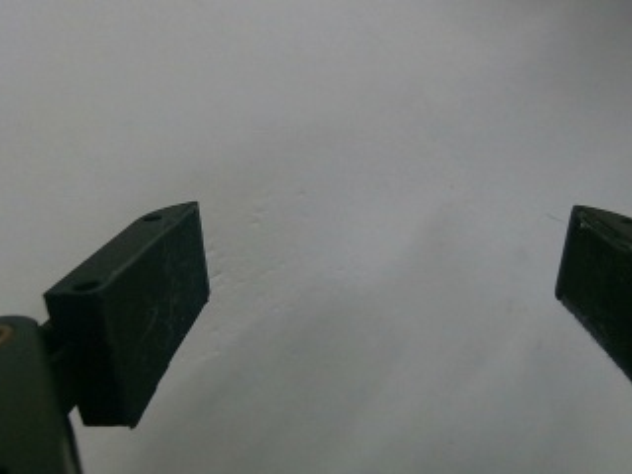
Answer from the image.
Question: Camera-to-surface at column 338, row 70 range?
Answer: 0.185 meters

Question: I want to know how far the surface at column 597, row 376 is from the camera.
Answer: 0.130 meters

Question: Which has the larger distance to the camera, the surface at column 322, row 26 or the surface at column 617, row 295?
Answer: the surface at column 322, row 26

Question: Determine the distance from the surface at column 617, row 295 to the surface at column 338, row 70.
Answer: 0.145 meters

